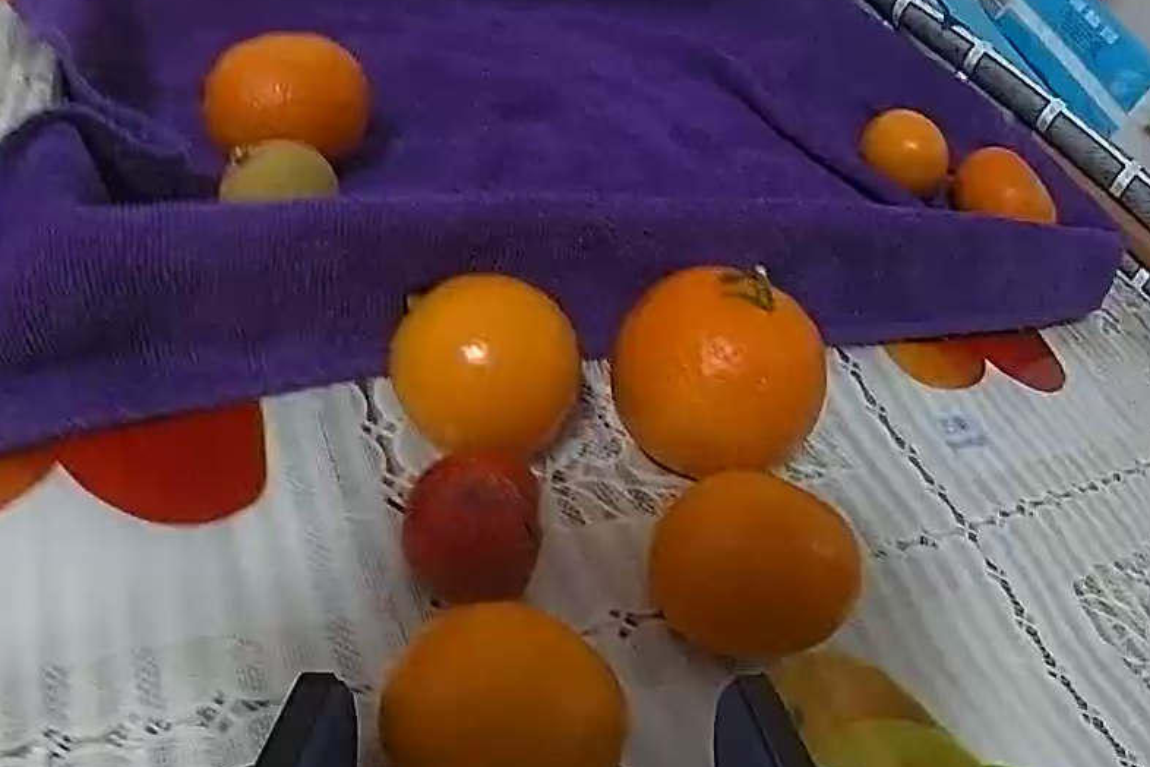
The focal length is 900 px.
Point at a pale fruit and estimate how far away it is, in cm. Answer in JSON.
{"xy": [277, 173], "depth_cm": 17.0}
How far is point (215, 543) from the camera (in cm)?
14.4
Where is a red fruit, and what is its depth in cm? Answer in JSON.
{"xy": [471, 524], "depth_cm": 13.8}
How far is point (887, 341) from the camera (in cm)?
23.3
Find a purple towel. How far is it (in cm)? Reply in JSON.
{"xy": [552, 111], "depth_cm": 26.3}
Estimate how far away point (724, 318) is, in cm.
16.3
